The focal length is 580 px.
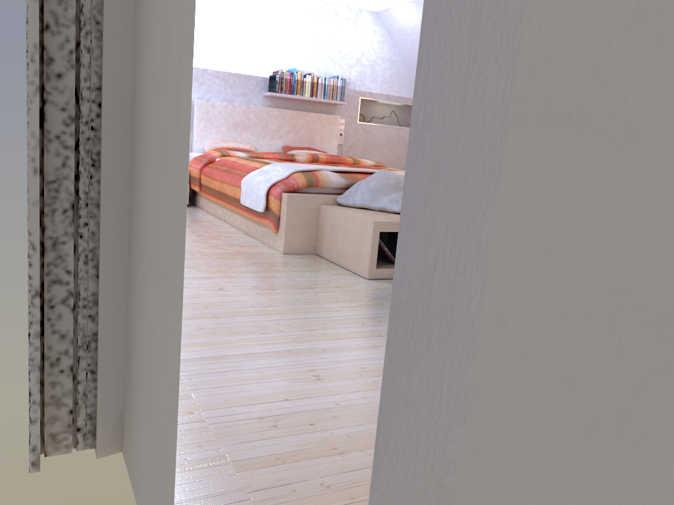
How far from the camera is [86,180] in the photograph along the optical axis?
43.9 inches

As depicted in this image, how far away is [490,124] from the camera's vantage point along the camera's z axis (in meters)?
0.74

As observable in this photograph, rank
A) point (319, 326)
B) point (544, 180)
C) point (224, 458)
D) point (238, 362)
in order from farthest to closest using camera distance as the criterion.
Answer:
point (319, 326), point (238, 362), point (224, 458), point (544, 180)

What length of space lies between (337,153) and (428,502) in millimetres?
6179

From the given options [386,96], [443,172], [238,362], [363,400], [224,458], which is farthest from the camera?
[386,96]

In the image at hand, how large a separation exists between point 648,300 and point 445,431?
0.38 metres

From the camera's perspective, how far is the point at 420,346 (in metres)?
0.88

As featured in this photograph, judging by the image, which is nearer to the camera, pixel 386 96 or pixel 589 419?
pixel 589 419

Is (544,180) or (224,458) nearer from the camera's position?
(544,180)

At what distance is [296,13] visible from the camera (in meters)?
6.29

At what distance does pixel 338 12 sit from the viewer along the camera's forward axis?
6503 mm

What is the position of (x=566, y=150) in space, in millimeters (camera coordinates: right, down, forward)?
(301, -133, 766)

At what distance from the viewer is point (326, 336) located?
2058 millimetres

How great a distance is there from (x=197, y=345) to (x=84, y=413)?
0.66 metres

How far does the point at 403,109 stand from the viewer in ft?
24.5

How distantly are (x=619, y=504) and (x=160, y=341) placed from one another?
81 cm

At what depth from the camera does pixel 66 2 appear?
40.9 inches

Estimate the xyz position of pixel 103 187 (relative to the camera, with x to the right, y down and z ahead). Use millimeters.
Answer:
(-442, -122, 1102)

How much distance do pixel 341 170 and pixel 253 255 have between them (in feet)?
2.86

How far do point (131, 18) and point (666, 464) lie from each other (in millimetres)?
1248

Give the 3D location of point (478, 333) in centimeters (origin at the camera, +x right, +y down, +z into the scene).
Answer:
(19, 11, 76)

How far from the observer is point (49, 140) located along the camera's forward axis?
1069mm

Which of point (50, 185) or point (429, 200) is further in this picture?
point (50, 185)
